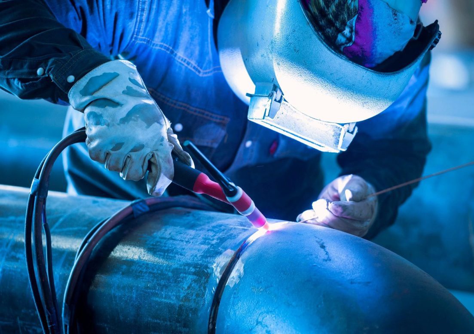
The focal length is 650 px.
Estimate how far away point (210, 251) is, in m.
0.845
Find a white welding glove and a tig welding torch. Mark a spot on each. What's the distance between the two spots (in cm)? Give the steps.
White welding glove: pixel (126, 125), depth ~ 84.7 cm
Tig welding torch: pixel (216, 188), depth ~ 86.1 cm
Difference across the image ~ 14.3 cm
Depth difference = 86.1 - 84.7 = 1.4 cm
Straight-line distance = sqrt(difference across the image**2 + depth difference**2) = sqrt(14.3**2 + 1.4**2) = 14.4 cm
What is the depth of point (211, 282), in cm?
81.5
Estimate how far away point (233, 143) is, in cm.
122.6
